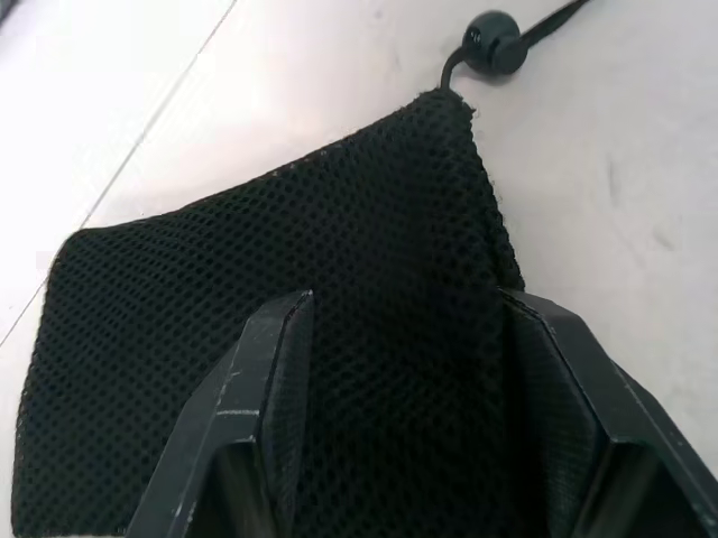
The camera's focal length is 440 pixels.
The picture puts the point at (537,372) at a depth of 7.3 centimetres.
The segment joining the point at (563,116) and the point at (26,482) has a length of 17.2 centimetres.
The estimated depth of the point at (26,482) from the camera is 12.1 centimetres.
